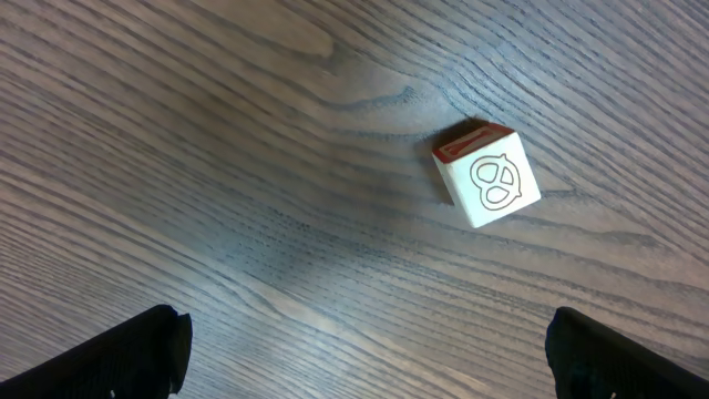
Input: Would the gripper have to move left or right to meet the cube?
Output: right
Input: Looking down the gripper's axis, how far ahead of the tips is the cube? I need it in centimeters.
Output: roughly 6.0 cm
